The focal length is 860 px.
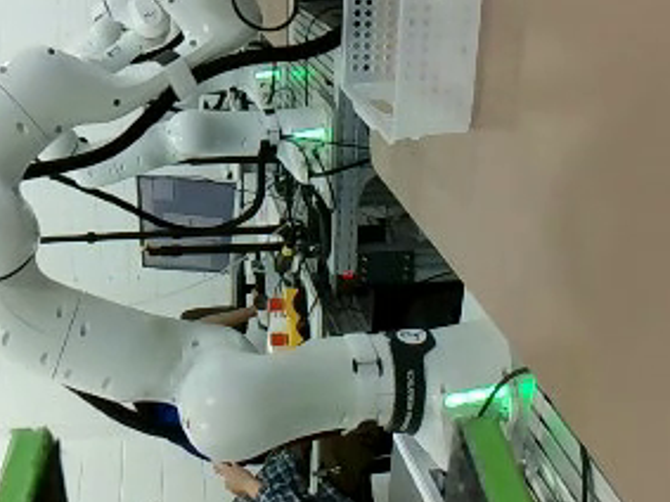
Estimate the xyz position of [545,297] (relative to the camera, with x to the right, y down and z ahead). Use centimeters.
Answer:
(15.7, 3.4, 62.4)

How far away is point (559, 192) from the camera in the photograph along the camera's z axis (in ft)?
1.956

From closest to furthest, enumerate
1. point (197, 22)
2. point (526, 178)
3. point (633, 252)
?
point (633, 252) < point (526, 178) < point (197, 22)

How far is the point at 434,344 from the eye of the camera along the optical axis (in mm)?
993

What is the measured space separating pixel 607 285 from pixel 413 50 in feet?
0.940

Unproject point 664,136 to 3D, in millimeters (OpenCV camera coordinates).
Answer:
(189, -63, 462)

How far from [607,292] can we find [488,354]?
471 millimetres

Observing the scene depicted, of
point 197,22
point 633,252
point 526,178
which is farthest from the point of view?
point 197,22

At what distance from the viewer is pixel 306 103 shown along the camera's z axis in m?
2.267

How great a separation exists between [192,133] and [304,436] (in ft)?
3.563

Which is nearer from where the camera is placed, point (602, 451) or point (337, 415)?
point (602, 451)

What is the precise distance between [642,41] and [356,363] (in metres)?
0.580

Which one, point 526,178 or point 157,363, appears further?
point 157,363

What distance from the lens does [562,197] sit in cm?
59.2

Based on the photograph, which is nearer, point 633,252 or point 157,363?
point 633,252

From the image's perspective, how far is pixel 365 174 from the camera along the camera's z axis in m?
2.011

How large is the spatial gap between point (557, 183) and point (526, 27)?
12.4 centimetres

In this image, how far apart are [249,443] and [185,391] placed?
0.090 meters

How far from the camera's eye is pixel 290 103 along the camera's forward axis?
251.7 centimetres

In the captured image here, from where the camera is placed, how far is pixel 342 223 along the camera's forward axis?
6.723ft

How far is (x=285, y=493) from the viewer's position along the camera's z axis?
2653 millimetres

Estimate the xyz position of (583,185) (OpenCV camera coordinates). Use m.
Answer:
(0.168, -0.043, 0.560)

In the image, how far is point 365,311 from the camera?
2.657m
